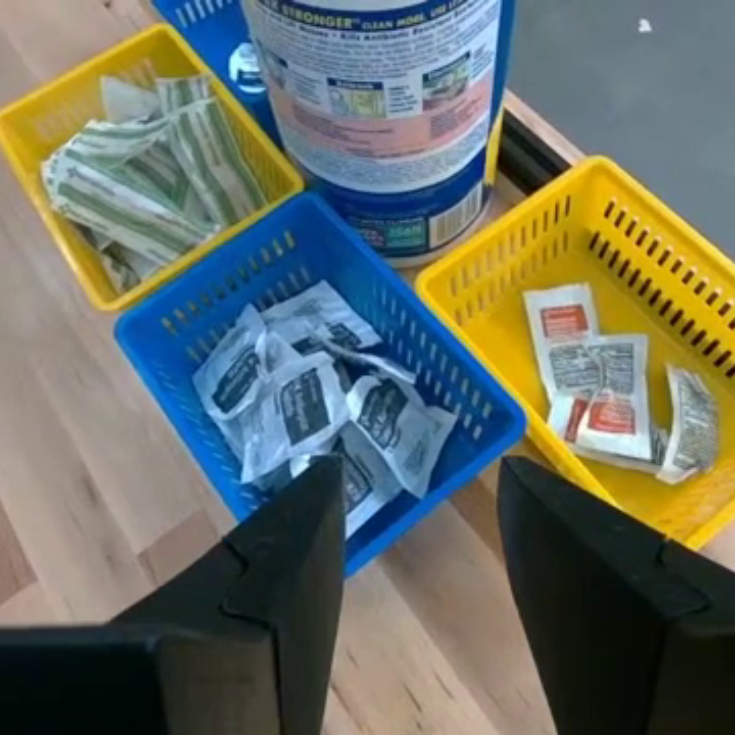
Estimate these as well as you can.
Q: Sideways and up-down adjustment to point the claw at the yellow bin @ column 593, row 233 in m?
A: 0.103 metres right, then 0.002 metres up.
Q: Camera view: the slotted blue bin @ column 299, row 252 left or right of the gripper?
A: Left.
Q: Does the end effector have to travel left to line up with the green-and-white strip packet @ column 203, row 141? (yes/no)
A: Yes.
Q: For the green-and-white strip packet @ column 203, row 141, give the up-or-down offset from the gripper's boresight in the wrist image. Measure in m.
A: 0.045 metres up.
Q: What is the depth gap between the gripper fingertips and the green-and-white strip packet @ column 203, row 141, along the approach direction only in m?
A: 0.267 metres.
